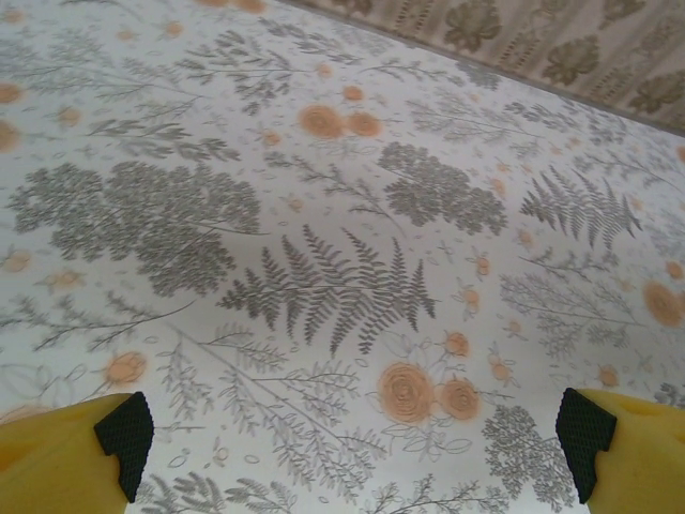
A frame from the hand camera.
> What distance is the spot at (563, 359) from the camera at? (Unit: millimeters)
It's about 334mm away.
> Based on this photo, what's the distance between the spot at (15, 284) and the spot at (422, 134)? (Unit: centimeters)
About 34.2cm, straight-line.
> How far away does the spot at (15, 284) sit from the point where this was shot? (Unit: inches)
9.5in, roughly.
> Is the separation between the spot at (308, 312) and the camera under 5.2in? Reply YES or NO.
NO.
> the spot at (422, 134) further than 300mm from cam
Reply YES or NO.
YES.
